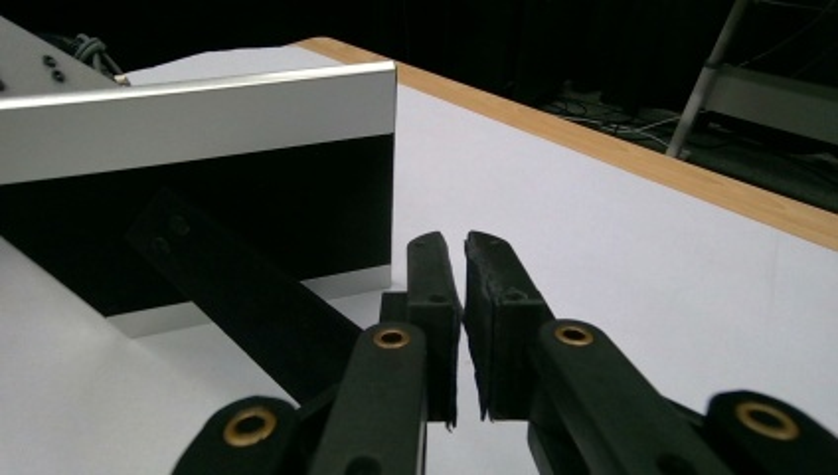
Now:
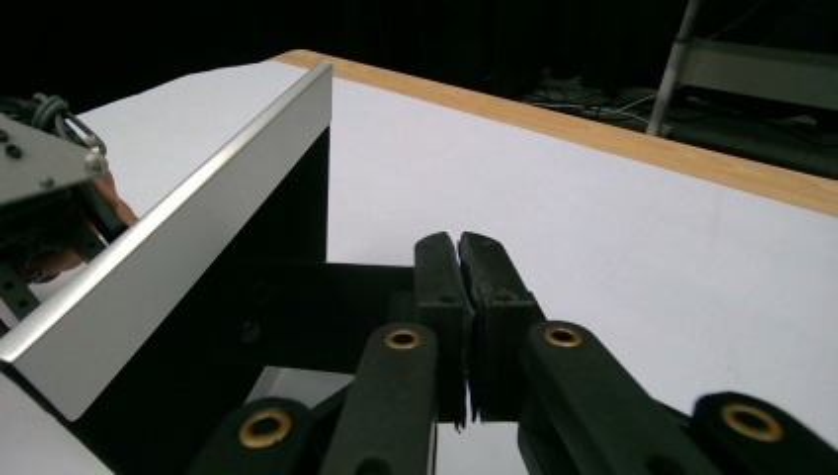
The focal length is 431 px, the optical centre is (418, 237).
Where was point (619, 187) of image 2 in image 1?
[665, 220]
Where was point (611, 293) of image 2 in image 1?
[659, 344]
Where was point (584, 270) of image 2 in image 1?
[627, 313]
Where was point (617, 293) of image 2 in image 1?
[665, 345]
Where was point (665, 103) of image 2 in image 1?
[687, 128]
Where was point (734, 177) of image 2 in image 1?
[786, 220]
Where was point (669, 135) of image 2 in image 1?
[687, 160]
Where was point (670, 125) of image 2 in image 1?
[690, 150]
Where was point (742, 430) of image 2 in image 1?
on the gripper
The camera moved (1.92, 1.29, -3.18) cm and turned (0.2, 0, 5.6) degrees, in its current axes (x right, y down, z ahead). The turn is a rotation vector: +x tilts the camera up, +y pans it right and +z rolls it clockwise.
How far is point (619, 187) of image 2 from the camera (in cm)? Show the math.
Match in image 1: (665, 220)
Lens distortion: small
Corrected for the turn = (665, 220) rotated by (-0.2, 0, -5.6) degrees = (662, 197)
Disparity in x = 662 - 619 = 43 px
Pixels from centre = 662 - 418 = 244 px
Depth = (focal length * move right - pixels from centre * move ahead) / disparity = (431 * 1.92 - 244 * (-3.18)) / 43 = (827.52 - (-775.92)) / 43 = 1603.44 / 43 = 37.3 cm
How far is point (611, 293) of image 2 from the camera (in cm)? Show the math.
Match in image 1: (659, 344)
Lens distortion: small
Corrected for the turn = (659, 344) rotated by (-0.2, 0, -5.6) degrees = (669, 322)
Disparity in x = 669 - 611 = 58 px
Pixels from centre = 669 - 418 = 251 px
Depth = (focal length * move right - pixels from centre * move ahead) / disparity = (431 * 1.92 - 251 * (-3.18)) / 58 = (827.52 - (-798.18)) / 58 = 1625.7 / 58 = 28.0 cm
